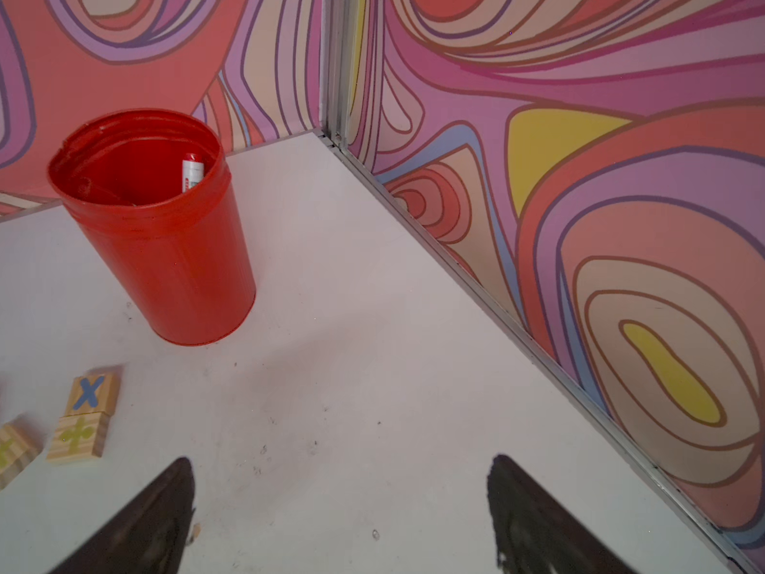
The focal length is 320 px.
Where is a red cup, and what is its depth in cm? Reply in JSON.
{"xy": [165, 234], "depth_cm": 19.9}
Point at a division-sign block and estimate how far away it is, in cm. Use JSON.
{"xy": [78, 441], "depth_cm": 24.3}
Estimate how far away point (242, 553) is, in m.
0.225
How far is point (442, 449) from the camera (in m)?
0.273
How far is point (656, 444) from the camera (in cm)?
31.9
